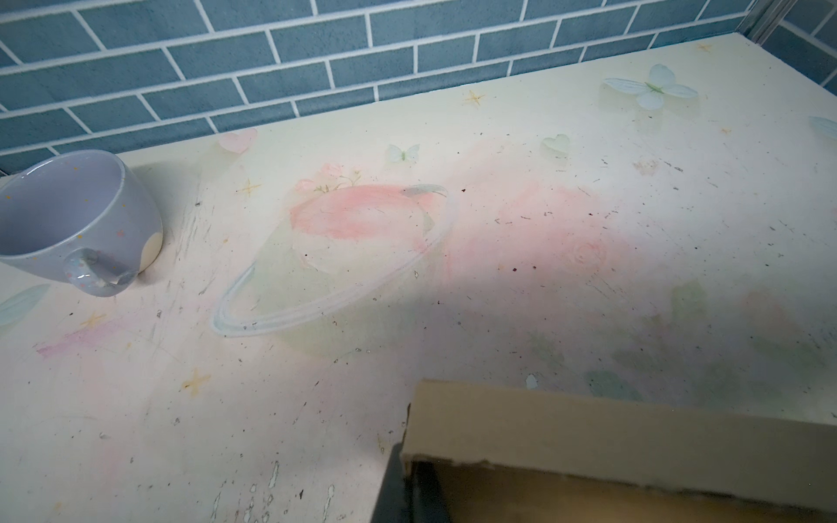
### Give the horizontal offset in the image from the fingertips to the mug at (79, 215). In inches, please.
13.5 in to the left

